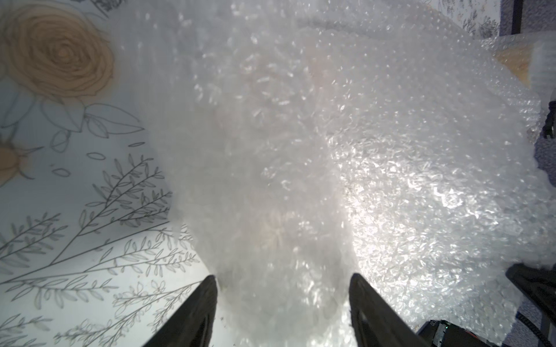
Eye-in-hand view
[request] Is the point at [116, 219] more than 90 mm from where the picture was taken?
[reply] yes
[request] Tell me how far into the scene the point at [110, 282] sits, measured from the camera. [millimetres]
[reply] 112 mm
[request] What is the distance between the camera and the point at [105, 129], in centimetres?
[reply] 10.4 cm
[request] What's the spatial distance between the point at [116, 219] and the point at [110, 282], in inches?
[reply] 1.4 in
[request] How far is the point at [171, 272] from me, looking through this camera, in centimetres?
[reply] 12.7 cm
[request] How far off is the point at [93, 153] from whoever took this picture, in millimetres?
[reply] 103 mm
